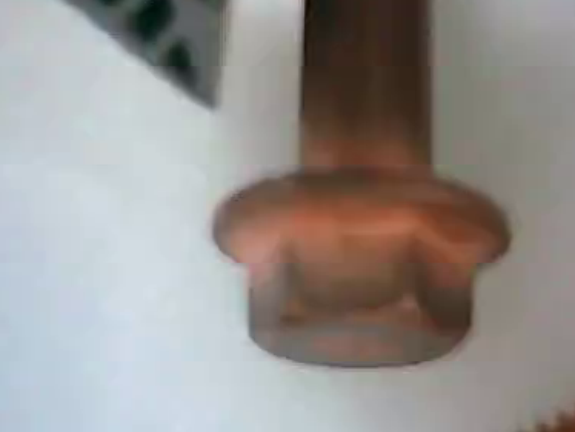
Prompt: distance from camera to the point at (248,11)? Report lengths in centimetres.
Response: around 12.9 cm

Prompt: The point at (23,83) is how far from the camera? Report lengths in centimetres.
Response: around 13.0 cm

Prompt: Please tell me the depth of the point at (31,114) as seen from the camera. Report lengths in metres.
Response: around 0.131 m

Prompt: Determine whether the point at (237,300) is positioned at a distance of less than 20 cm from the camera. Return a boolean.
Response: true

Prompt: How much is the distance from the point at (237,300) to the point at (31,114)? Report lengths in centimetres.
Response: around 5.1 cm

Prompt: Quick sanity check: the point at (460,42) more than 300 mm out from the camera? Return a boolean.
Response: false

